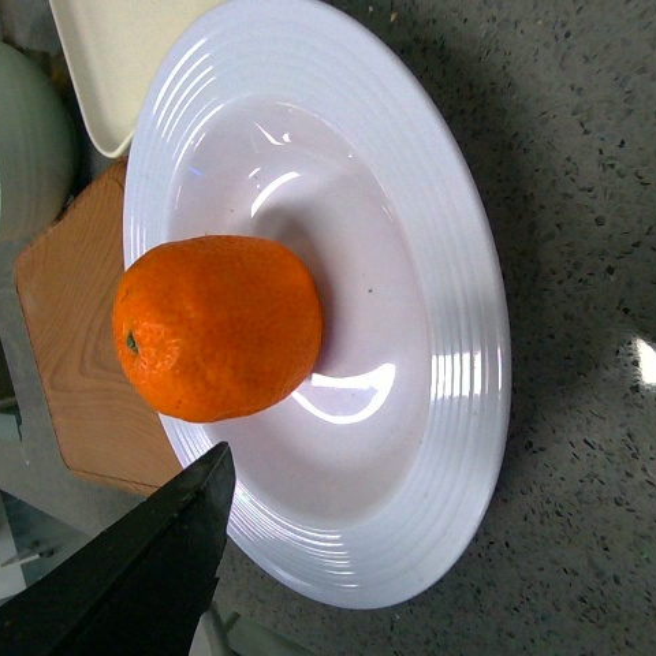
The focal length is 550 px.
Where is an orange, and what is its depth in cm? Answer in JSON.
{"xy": [217, 317], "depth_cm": 17.5}
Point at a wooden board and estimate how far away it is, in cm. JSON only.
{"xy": [111, 440], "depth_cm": 41.1}
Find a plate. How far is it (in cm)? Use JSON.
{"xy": [287, 130], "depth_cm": 18.8}
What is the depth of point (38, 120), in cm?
33.6
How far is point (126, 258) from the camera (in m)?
0.267
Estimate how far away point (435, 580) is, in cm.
16.2
